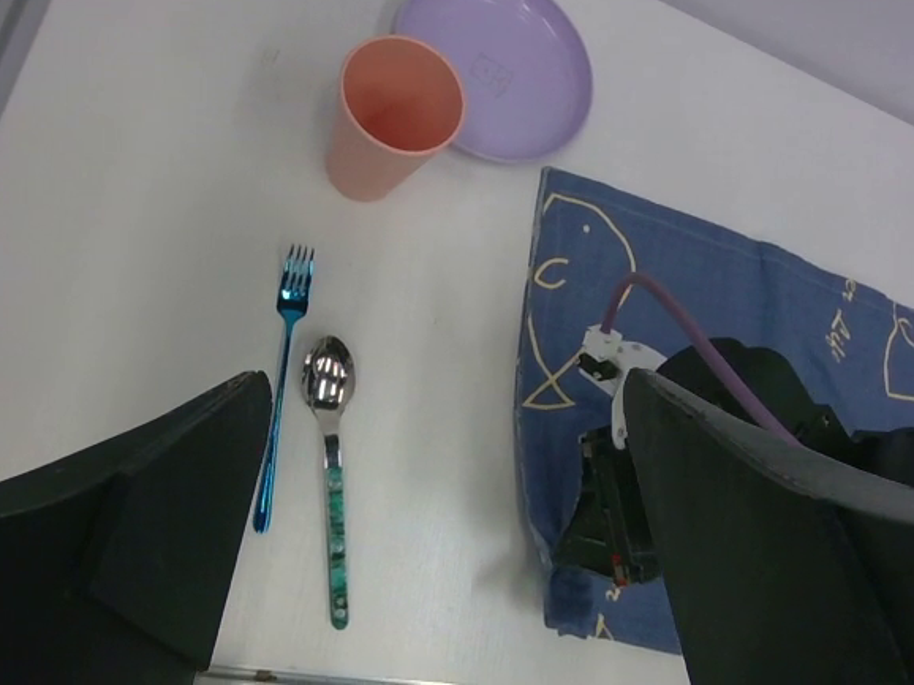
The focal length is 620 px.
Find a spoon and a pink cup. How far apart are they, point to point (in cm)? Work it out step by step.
Spoon: pixel (329, 375), depth ≈ 46.6 cm
Pink cup: pixel (399, 114), depth ≈ 49.3 cm
Offset across the image ≈ 21.1 cm
Depth offset = 49.3 − 46.6 = 2.7 cm
Straight-line distance = √(offset across the image² + depth offset²) = √(21.1² + 2.7²) = 21.3 cm
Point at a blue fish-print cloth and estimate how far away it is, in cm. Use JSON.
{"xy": [861, 348], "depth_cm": 68.2}
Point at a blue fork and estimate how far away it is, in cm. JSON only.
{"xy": [298, 272], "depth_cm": 48.7}
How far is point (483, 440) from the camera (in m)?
0.515
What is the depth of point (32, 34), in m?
0.464
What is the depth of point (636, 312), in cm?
59.1
